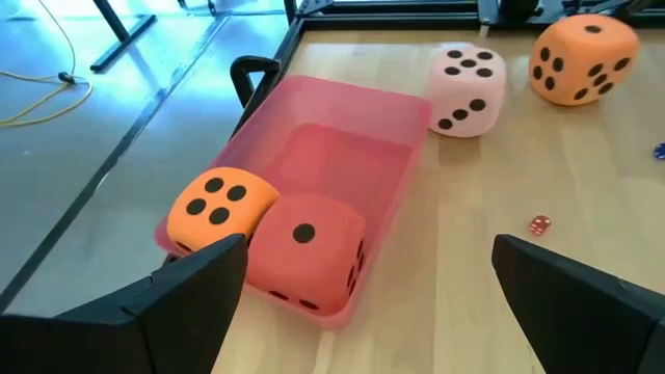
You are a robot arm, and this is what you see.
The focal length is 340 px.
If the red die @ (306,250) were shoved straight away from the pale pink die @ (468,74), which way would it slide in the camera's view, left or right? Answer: Left.
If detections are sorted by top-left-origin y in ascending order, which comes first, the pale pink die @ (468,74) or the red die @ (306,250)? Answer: The pale pink die.
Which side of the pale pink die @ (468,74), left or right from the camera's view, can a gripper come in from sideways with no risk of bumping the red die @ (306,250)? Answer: Right.
